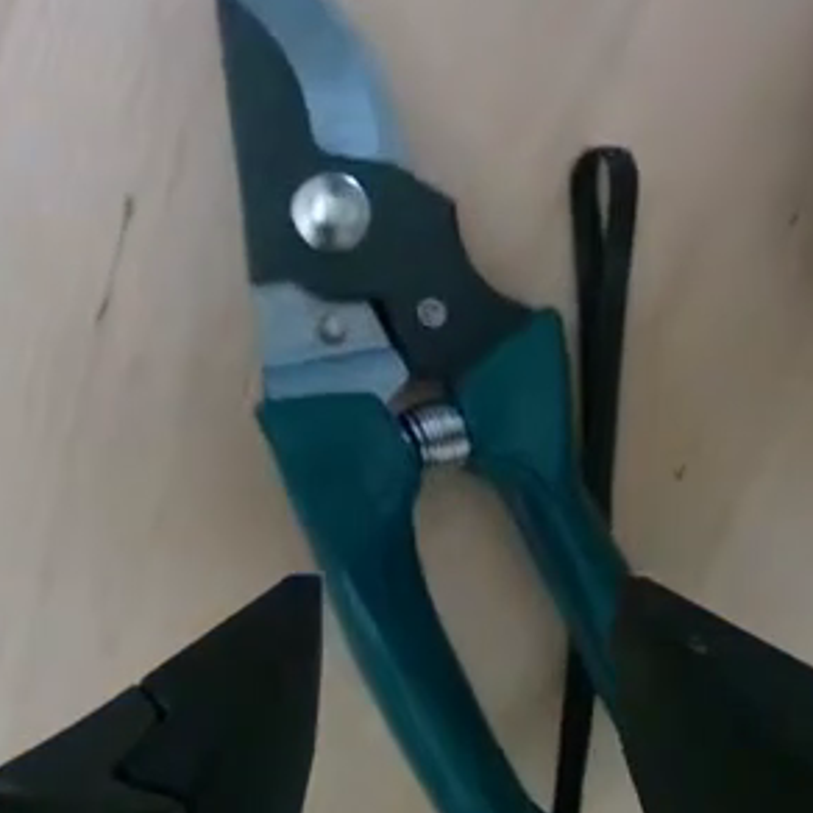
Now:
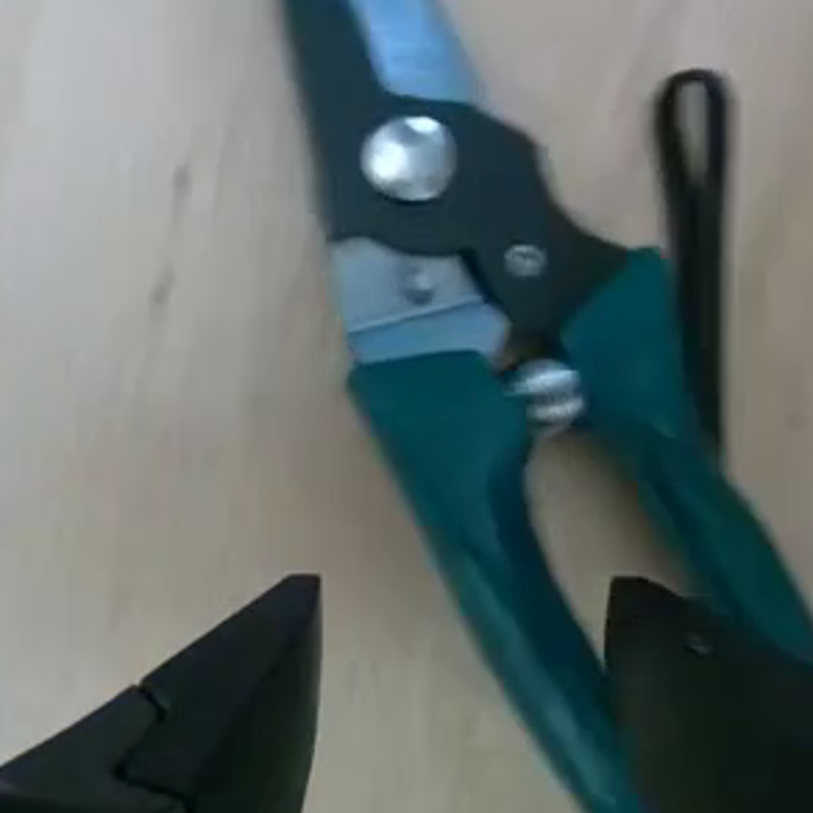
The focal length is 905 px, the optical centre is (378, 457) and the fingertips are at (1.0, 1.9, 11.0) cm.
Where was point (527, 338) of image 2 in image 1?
[427, 380]
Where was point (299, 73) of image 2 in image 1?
[234, 126]
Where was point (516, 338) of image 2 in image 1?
[415, 382]
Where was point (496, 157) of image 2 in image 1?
[413, 215]
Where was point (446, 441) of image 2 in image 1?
[342, 473]
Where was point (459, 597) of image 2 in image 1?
[342, 614]
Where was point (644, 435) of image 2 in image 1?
[525, 478]
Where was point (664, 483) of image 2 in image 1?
[536, 526]
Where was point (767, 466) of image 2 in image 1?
[644, 512]
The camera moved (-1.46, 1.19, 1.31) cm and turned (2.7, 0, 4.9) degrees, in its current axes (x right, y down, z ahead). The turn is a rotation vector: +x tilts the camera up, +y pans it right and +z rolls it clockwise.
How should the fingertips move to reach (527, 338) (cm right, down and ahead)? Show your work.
In image 1: (427, 380)
Lens distortion: small
Corrected for the turn = (427, 380) rotated by (-2.7, 0, -4.9) degrees = (422, 419)
Shift in x = 422 - 527 = -105 px
Pixels from centre = 422 - 378 = 44 px
Depth = (focal length × move right - pixels from centre × move ahead) / shift = (905 × (-1.46) - 44 × 1.31) / (-105) = (-1321.3 - 57.64) / (-105) = -1378.94 / (-105) = 13.1 cm
Right of the camera = (x - centre x) × depth / focal length = (527 - 378) × 13.1 / 905 = 2.2 cm
Down from the camera = (y - centre y) × depth / focal length = (338 - 457) × 13.1 / 905 = -1.7 cm
From the fingertips = (right, down, depth) - fingertips = (2.2, -1.7, 13.1) - (1.0, 1.9, 11.0) = (1.2, -3.6, 2.1) cm
Between the fingers? no
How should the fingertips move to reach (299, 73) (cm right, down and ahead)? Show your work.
In image 1: (234, 126)
Lens distortion: small
Corrected for the turn = (234, 126) rotated by (-2.7, 0, -4.9) degrees = (211, 187)
Shift in y = 187 - 73 = 114 px
Pixels from centre = 187 - 457 = -270 px
Depth = (focal length × move down - pixels from centre × move ahead) / shift = (905 × 1.19 - (-270) × 1.31) / 114 = (1076.95 - (-353.7)) / 114 = 1430.65 / 114 = 12.5 cm
Right of the camera = (x - centre x) × depth / focal length = (299 - 378) × 12.5 / 905 = -1.1 cm
Down from the camera = (y - centre y) × depth / focal length = (73 - 457) × 12.5 / 905 = -5.3 cm
From the fingertips = (right, down, depth) - fingertips = (-1.1, -5.3, 12.5) - (1.0, 1.9, 11.0) = (-2.1, -7.2, 1.5) cm
Between the fingers? no
